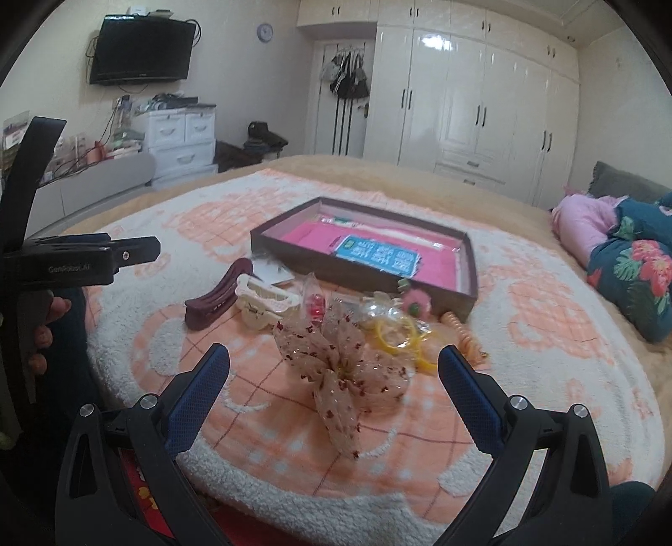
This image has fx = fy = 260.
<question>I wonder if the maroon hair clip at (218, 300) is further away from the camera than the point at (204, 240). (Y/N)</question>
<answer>N</answer>
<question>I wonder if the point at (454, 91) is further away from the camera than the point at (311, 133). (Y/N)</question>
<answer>N</answer>
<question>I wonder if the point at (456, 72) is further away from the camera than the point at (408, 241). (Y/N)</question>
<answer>Y</answer>
